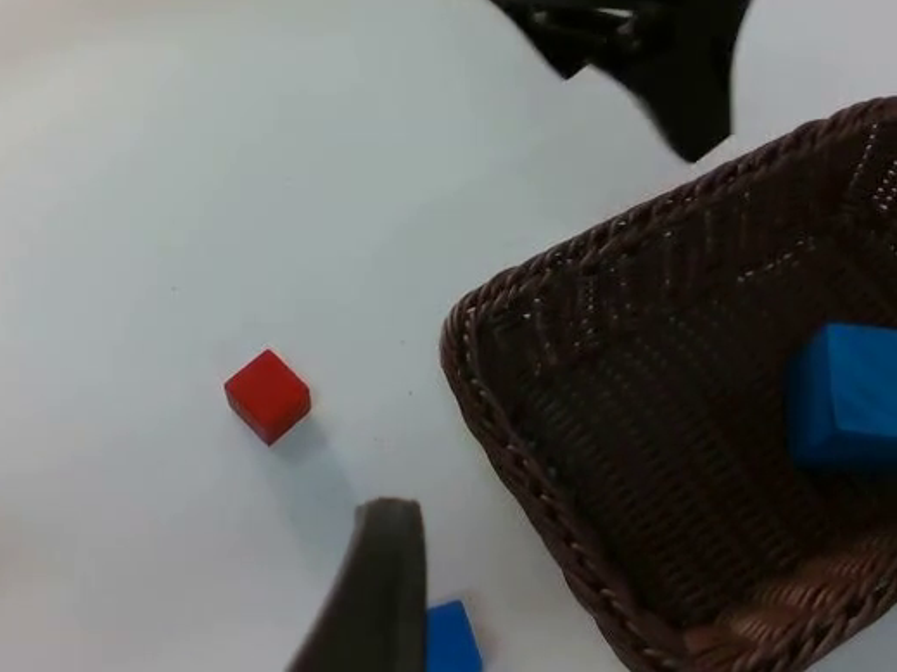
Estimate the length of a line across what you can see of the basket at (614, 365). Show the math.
Real size ~ 19.6 cm
Edges: (655, 200), (862, 626)
Size in pixels = sqrt((862 - 655)**2 + (626 - 200)**2) = 474 px
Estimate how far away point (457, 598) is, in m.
0.470
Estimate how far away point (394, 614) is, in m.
0.090
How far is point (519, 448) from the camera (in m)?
0.433
